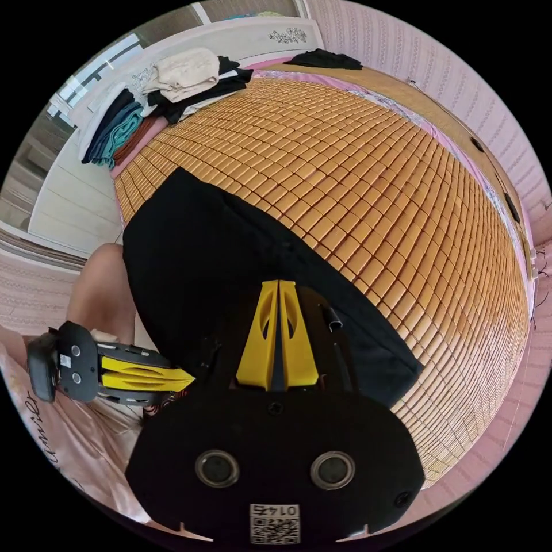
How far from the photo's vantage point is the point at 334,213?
0.706 ft

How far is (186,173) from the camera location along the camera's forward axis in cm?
26.5

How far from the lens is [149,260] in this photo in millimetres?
230

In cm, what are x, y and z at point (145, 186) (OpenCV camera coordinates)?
(-34.5, -25.0, 29.3)

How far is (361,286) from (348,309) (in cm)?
3.8

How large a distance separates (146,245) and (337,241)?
1.062 feet

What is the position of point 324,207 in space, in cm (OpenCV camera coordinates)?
(6.9, -11.0, 21.9)

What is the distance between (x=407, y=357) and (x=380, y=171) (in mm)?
313

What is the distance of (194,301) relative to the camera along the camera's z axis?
0.674 ft

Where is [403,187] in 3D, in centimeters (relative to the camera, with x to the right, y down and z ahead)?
(23.0, -17.3, 21.2)

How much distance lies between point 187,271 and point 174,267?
0.028 meters

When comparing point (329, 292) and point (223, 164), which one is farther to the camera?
point (223, 164)

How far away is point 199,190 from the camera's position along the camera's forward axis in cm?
24.4

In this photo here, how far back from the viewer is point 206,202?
0.234 m

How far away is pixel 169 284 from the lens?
216mm

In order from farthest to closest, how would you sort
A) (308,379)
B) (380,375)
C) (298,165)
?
(298,165)
(380,375)
(308,379)

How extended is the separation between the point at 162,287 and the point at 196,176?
0.744 ft

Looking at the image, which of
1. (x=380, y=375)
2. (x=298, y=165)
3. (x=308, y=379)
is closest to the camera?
(x=308, y=379)

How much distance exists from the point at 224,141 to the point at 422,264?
0.467 m

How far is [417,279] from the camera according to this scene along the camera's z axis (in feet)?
0.599

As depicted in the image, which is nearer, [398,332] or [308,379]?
[308,379]

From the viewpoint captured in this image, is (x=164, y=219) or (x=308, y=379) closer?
(x=308, y=379)

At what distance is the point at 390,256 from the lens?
7.68 inches
